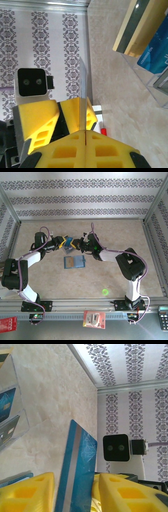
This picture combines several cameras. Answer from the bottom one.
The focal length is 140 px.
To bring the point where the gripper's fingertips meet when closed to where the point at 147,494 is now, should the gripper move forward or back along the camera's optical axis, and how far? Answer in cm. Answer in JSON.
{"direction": "back", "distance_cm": 2.9}

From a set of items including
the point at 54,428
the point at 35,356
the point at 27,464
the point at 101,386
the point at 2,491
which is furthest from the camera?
the point at 101,386

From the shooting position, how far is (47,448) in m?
0.321

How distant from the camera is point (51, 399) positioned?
345 millimetres

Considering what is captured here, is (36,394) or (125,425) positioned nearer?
(36,394)

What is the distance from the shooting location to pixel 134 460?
208 millimetres

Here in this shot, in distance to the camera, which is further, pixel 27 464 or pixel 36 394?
pixel 36 394

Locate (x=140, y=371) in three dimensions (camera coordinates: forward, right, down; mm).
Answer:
(676, 271, -270)

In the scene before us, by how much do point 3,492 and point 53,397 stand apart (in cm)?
31.3

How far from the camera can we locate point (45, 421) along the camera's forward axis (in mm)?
319

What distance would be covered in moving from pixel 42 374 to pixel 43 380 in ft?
0.041

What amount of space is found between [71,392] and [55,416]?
0.452ft

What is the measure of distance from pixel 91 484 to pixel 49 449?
22.5cm

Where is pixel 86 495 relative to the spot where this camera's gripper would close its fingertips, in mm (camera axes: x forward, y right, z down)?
(22, 7, 22)

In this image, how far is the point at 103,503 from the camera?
84 millimetres

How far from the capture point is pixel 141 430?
2.526 ft

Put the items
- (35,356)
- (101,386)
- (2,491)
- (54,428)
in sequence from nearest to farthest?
(2,491), (35,356), (54,428), (101,386)

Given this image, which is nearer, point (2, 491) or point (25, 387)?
point (2, 491)

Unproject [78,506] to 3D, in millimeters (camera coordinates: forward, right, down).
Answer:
(103, -4, 60)

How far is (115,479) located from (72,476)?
0.033 meters

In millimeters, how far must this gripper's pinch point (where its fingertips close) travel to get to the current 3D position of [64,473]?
9

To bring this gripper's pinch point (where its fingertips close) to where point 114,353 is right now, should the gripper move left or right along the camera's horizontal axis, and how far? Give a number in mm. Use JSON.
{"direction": "right", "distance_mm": 123}

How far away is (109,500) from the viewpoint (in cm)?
7.0

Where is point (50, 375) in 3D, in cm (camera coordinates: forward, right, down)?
(33.9, -8.4, -13.0)

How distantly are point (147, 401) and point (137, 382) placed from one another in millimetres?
118

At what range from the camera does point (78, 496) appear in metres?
0.105

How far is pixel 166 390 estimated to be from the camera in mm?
754
